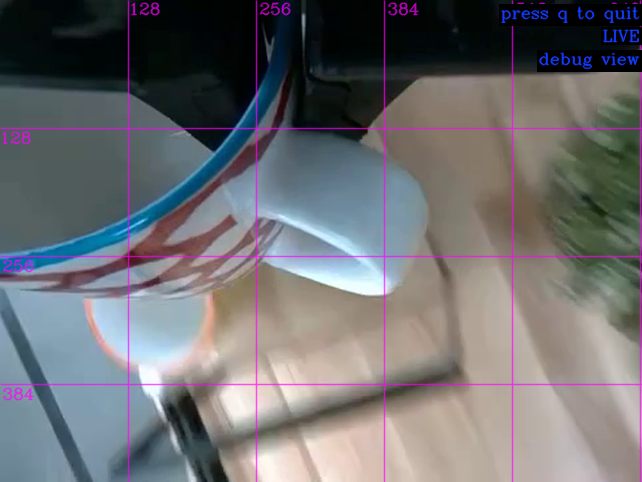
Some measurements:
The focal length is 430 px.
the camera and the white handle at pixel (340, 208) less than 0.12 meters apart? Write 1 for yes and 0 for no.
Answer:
1
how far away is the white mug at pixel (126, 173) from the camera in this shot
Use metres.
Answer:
0.122 meters
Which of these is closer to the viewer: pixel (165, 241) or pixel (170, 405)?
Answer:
pixel (165, 241)
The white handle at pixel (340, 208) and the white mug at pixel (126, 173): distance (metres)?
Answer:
0.072 meters
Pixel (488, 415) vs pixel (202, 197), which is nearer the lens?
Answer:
pixel (202, 197)
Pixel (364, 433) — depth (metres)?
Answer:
0.387 meters
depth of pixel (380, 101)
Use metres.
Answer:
0.064 meters
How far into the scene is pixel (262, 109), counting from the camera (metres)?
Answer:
0.067 meters
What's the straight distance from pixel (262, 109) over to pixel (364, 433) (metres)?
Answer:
0.377 meters
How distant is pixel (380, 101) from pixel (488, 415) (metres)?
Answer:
0.356 meters
